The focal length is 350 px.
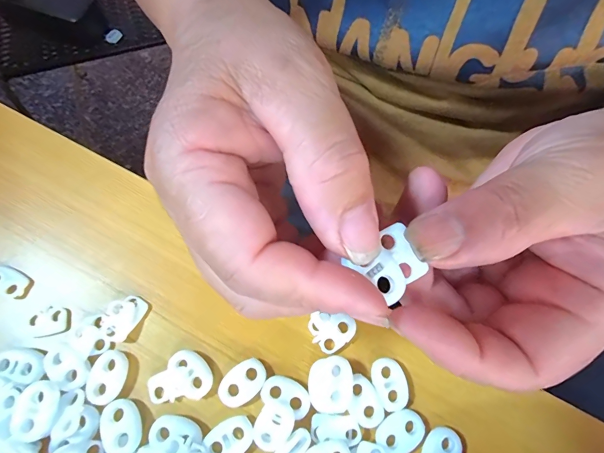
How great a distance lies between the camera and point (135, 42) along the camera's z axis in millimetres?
499

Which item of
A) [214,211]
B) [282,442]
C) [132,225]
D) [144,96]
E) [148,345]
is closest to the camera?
[214,211]

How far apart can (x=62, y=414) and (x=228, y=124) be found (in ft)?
0.47

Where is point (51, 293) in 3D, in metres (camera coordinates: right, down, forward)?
(-0.122, 0.033, 0.171)

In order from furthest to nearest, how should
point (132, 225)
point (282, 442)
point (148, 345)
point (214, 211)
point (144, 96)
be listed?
point (144, 96) → point (132, 225) → point (148, 345) → point (282, 442) → point (214, 211)

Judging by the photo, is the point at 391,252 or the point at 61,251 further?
the point at 61,251

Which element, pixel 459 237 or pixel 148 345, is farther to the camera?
pixel 148 345

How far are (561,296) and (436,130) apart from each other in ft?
0.40

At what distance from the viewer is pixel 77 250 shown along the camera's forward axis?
0.595 feet

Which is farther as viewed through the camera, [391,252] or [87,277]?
[87,277]

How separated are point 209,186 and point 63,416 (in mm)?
129

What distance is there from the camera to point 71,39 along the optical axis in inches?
19.04

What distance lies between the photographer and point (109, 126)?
0.81 m

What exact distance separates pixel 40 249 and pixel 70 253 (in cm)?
1.5

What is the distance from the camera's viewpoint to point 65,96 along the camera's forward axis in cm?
83.6

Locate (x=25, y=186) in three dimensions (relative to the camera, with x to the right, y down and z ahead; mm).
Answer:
(-152, -22, 193)

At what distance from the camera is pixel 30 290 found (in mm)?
171

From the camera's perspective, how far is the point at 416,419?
15.3 cm

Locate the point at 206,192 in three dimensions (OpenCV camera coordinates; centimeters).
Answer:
(-2.5, -0.9, 9.1)

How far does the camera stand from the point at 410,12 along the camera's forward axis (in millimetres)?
157

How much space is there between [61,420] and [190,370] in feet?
0.18

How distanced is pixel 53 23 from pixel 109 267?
1.578 feet

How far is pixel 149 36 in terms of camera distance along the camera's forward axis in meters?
0.50
